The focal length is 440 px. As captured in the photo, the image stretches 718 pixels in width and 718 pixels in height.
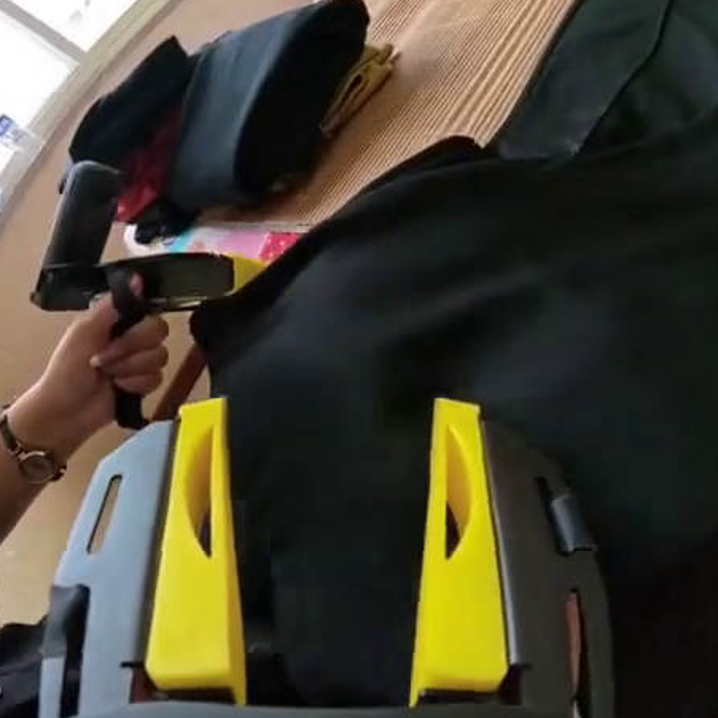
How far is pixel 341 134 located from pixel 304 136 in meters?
0.056

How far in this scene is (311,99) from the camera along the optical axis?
511 millimetres

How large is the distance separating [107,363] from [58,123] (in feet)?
4.310

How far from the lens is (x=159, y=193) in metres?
0.646

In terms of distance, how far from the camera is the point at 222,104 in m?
0.515

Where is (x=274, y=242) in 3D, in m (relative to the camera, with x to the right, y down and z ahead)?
(-0.095, -0.135, 0.501)

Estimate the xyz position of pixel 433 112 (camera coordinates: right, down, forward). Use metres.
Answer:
(0.084, -0.271, 0.453)

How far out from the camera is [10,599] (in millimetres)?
581

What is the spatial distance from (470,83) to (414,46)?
0.669 feet

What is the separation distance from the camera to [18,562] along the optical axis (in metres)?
0.686

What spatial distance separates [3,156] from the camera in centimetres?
107.8

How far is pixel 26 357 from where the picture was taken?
1.198 m

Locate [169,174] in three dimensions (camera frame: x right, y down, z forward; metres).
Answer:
(-0.265, -0.271, 0.581)

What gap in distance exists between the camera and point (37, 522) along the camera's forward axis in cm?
86.1

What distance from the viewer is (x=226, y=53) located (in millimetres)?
546
